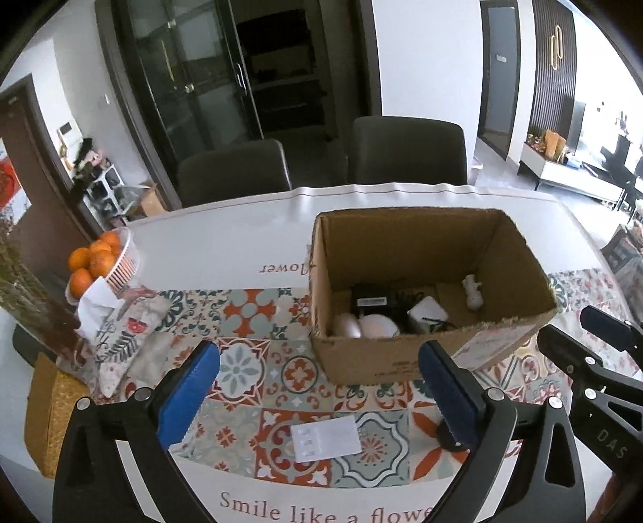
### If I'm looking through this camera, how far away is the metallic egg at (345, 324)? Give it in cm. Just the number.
24.8

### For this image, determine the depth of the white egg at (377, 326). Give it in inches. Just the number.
10.6

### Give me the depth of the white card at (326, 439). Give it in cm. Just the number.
23.4

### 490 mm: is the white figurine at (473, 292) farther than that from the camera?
No

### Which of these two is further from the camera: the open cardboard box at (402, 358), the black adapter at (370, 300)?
black adapter

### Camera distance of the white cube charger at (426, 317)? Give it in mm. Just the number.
290

